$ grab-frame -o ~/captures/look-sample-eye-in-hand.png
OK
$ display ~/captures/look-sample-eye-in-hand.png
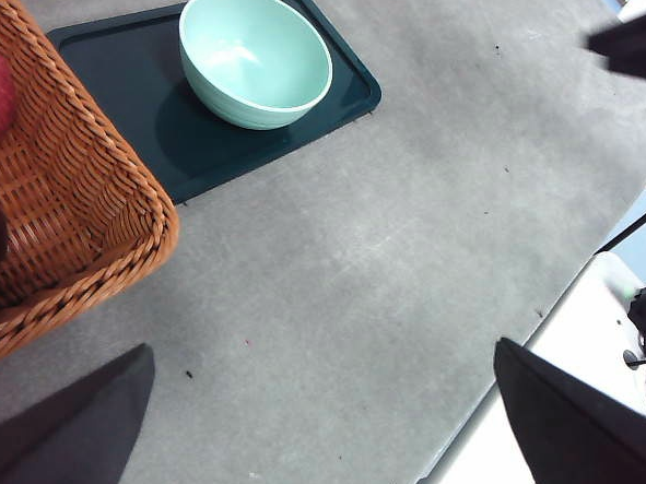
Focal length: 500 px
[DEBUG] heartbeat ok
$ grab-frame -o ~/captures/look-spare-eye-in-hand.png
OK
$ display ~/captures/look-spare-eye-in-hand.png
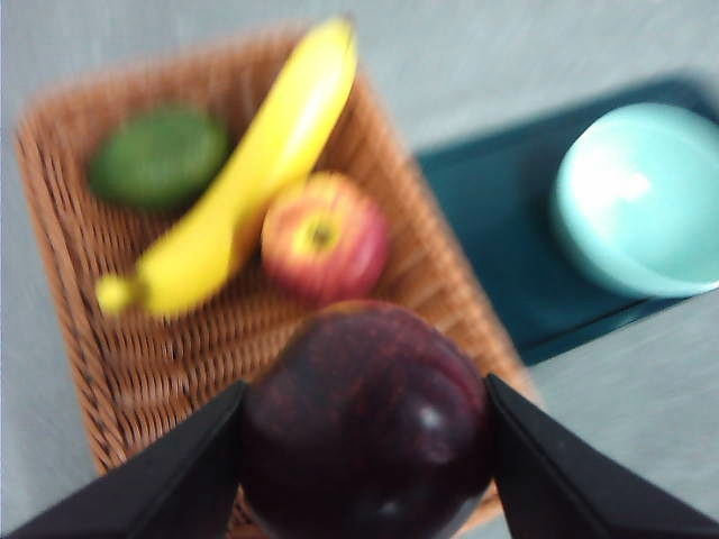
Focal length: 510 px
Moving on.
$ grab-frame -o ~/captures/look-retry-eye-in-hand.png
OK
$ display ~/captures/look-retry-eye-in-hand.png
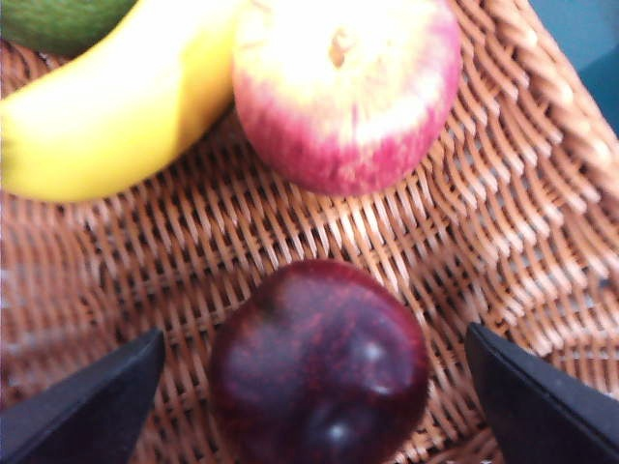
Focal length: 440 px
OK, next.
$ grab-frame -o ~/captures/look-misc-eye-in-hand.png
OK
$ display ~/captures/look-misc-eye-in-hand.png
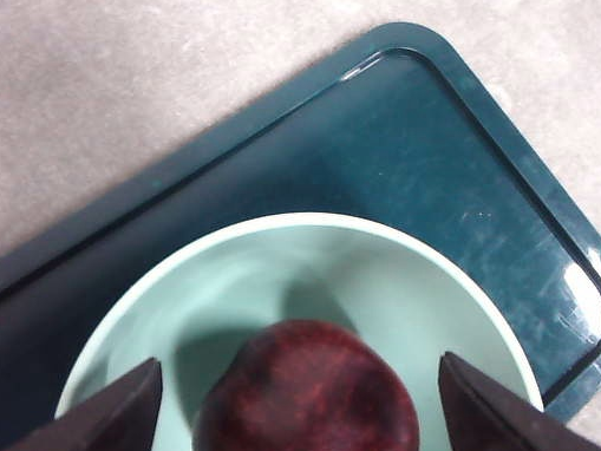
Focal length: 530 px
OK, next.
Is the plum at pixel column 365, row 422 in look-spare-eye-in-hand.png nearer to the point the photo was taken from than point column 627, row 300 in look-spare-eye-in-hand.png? yep
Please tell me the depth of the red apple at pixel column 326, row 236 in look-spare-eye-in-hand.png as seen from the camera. 26.2 centimeters
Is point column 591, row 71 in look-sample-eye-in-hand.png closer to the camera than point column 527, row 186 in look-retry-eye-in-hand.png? nope
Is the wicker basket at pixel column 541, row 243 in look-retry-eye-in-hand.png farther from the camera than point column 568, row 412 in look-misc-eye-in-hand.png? nope
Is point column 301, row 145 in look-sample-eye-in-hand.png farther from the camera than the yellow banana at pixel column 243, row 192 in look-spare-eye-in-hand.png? yep
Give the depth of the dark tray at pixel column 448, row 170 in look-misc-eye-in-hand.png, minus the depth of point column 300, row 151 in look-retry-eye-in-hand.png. 9.1 centimeters
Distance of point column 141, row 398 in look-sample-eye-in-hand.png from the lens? 11.6 centimeters
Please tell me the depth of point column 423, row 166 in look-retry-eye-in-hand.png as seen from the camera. 18.0 centimeters
